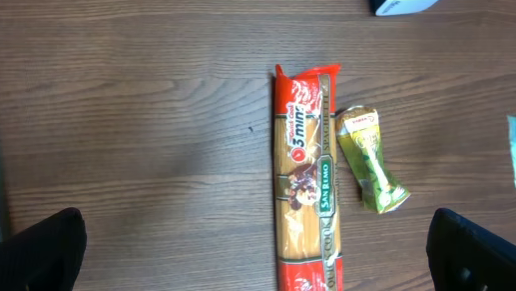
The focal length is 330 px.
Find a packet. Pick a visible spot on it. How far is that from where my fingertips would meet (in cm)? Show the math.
Where the fingertips would meet: at (247, 226), depth ≈ 9.5 cm
Packet: at (384, 194), depth ≈ 39.8 cm
Forward = object depth - fingertip depth = 39.8 - 9.5 = 30.3 cm
Right of the fingertips ≈ 16.6 cm
Down from the fingertips ≈ 6.8 cm
Total distance = √(forward² + right² + down²) = √(30.3² + 16.6² + 6.8²) = 35.2 cm
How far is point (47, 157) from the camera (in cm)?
38.9
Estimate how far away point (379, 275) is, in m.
0.453
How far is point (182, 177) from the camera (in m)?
0.415
